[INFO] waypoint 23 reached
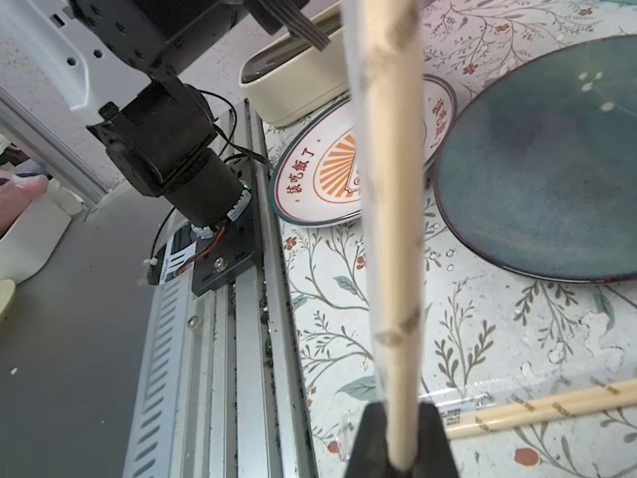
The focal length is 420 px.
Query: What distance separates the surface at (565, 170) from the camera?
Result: 9.9 in
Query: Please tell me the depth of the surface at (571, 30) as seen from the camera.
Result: 14.0 in
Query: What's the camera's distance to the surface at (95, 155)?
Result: 29.1 in
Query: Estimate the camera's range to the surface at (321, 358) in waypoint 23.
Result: 11.5 in
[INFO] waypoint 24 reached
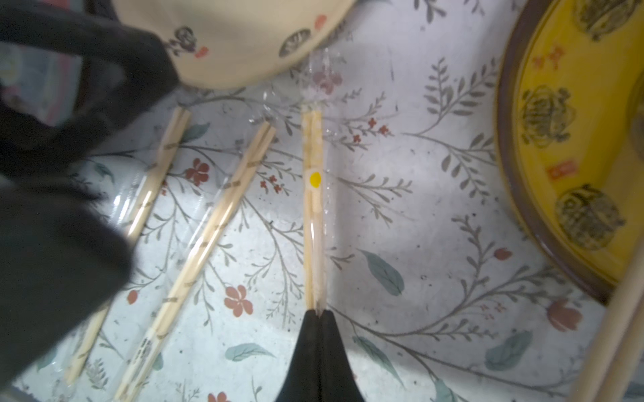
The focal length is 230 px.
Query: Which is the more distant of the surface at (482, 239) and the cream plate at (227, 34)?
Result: the cream plate at (227, 34)
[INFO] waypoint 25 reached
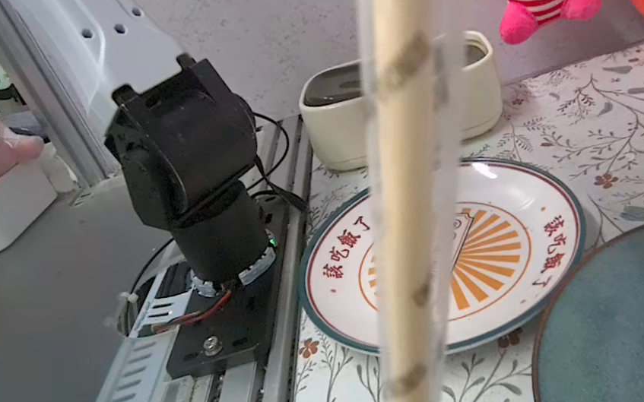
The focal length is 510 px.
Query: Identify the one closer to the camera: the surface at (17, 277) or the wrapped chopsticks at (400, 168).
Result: the wrapped chopsticks at (400, 168)
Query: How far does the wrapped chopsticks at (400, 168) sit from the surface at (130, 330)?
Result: 16.3 in
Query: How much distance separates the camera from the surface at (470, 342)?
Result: 10.2 in
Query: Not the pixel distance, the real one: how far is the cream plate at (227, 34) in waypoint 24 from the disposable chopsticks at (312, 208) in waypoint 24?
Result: 4.0 in
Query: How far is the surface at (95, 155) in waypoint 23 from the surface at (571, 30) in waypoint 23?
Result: 28.0 in
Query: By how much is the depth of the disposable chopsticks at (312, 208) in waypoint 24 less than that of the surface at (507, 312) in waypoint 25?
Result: 6.6 in
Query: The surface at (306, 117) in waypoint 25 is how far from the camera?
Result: 20.0 in
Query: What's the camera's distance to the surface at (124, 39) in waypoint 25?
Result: 13.7 in
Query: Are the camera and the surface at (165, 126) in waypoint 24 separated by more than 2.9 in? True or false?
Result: true
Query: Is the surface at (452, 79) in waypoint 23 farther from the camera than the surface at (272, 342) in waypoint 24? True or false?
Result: true
